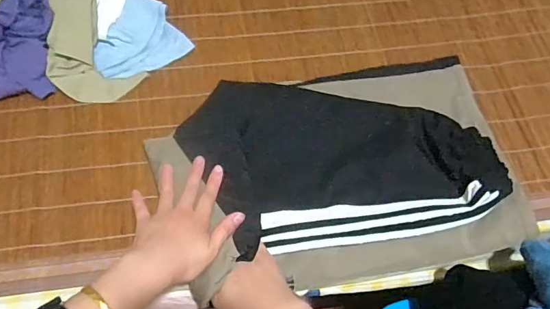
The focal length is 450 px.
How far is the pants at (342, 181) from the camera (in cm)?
56.3
